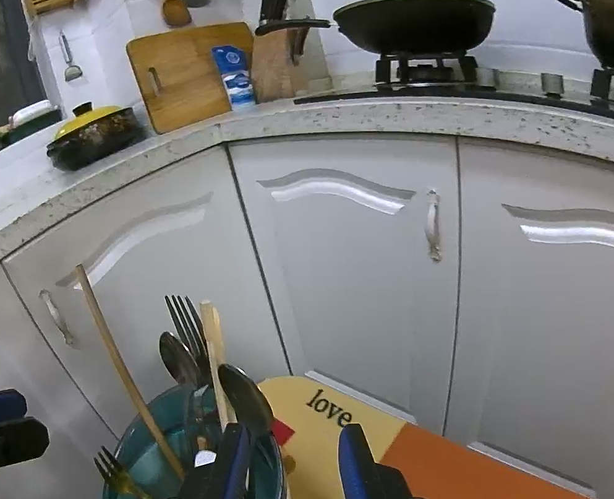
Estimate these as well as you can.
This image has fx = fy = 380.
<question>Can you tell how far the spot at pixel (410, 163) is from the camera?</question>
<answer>20.2 inches</answer>
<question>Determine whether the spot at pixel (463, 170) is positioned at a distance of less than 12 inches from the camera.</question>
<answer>Nope</answer>
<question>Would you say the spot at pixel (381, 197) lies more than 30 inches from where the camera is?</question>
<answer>Nope</answer>
